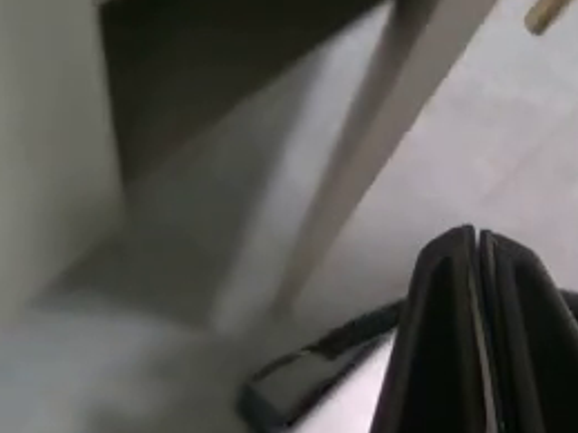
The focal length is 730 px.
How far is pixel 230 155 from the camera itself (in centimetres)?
81.5

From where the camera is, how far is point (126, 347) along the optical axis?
0.74 metres

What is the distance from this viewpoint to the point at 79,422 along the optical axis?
711mm

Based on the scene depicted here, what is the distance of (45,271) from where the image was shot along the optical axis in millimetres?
705

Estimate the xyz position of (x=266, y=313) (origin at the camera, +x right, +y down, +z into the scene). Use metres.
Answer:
(-0.021, 0.105, 0.788)

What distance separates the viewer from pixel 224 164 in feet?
2.66

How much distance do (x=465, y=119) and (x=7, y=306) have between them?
21.15 inches

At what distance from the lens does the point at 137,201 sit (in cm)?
77.8

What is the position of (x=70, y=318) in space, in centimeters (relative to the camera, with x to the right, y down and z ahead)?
(-20.3, 9.9, 73.1)

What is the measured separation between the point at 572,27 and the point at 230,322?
0.61m

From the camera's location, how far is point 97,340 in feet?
2.40

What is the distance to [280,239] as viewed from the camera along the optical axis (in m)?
0.81

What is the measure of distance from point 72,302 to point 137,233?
9.2cm

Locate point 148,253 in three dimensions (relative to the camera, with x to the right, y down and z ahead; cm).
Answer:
(-13.7, 3.9, 76.6)

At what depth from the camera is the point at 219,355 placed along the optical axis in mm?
763
